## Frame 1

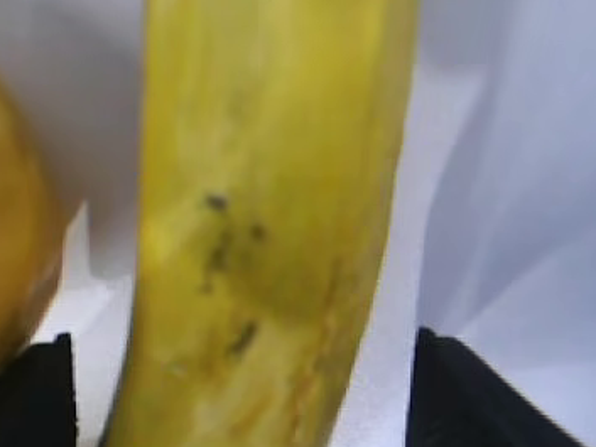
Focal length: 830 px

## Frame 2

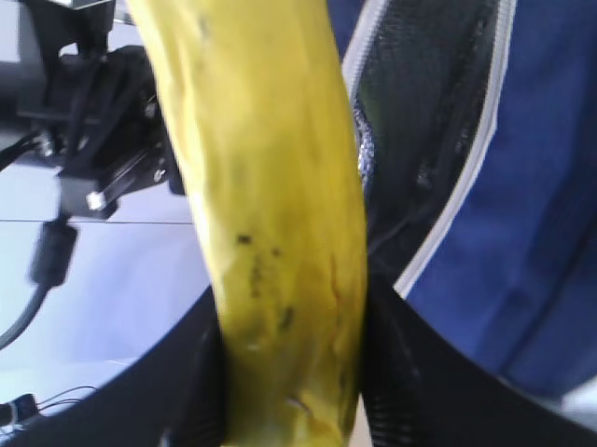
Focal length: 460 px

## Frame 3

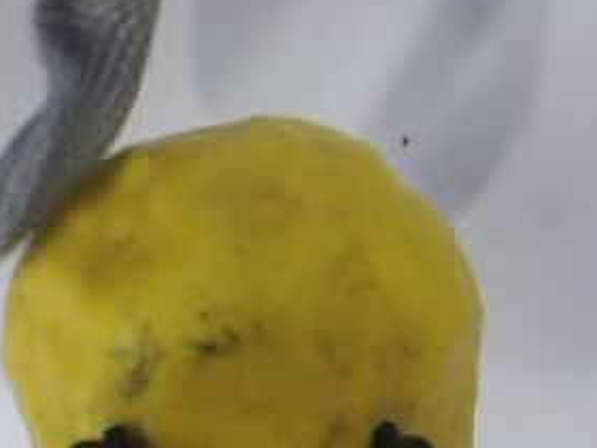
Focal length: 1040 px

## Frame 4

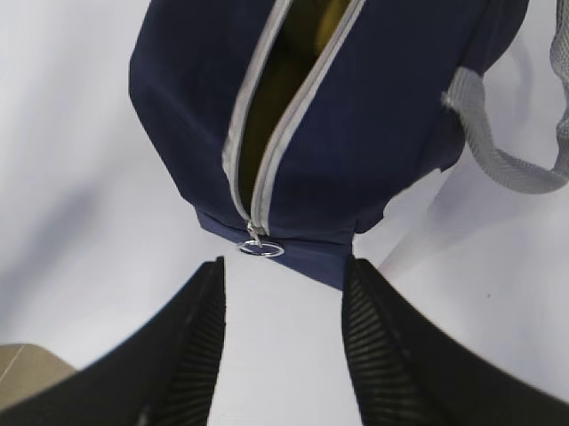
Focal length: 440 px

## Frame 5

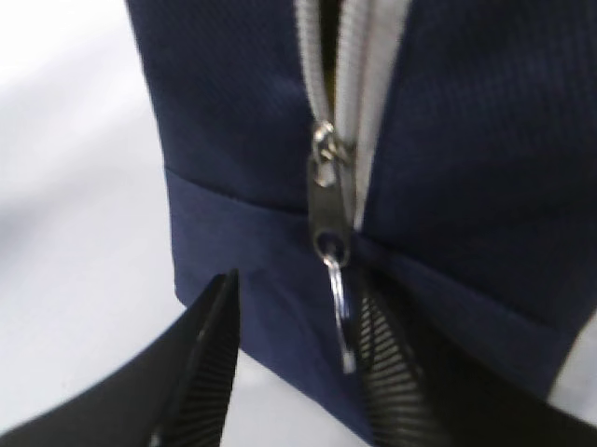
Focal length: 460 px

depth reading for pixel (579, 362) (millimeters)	189
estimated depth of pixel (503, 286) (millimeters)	107
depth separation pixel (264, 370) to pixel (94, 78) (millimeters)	162
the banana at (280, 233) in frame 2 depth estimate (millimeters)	77
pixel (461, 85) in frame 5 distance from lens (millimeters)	81
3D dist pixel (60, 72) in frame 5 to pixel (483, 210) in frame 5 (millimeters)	366
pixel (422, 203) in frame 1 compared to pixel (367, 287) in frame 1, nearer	pixel (367, 287) in frame 1
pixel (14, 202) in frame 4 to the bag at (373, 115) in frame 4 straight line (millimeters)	370
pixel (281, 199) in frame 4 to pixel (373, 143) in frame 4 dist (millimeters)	46
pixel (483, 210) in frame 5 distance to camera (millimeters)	96
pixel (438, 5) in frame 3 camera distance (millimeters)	220
